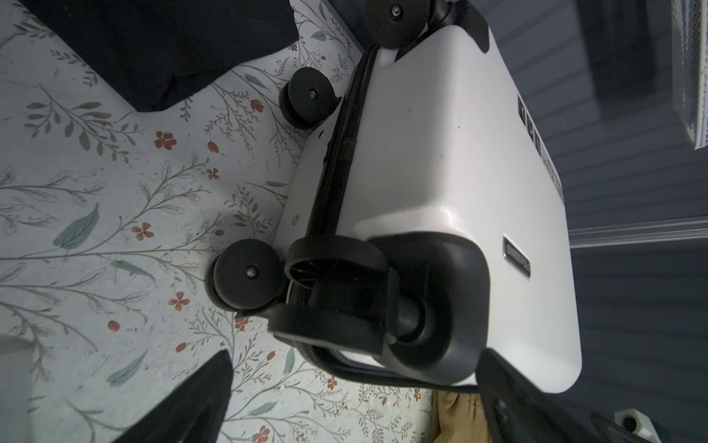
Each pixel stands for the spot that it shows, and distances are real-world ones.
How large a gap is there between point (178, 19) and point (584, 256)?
38.32 inches

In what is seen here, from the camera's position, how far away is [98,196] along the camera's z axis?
192 millimetres

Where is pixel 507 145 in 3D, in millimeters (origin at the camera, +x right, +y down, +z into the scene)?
(133, -61, 215)

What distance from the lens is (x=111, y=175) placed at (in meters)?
0.200

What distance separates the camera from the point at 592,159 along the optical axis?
1.718 feet

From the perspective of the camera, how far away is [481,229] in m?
0.153

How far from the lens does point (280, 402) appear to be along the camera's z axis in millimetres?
259

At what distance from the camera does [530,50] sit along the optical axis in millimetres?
405

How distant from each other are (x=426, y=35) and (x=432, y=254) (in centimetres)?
19.7

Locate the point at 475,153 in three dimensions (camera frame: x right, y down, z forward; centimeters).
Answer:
(8.1, -4.2, 16.5)

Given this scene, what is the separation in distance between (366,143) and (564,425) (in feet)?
0.578

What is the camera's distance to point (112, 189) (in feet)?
0.652

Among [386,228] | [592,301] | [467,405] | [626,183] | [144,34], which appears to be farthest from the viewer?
[592,301]

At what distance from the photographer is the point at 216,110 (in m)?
0.262

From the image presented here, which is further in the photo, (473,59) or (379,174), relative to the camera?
(473,59)

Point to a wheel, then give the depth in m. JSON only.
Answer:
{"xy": [333, 299], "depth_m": 0.124}

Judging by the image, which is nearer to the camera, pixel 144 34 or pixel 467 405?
pixel 144 34

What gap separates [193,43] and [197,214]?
15.4cm
